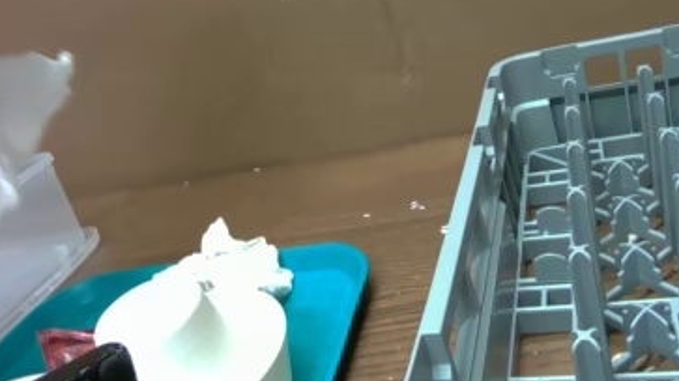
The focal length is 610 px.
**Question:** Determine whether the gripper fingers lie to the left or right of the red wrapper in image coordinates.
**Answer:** right

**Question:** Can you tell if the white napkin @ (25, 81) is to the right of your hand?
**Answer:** no

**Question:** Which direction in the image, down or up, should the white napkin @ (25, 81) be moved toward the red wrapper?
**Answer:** down

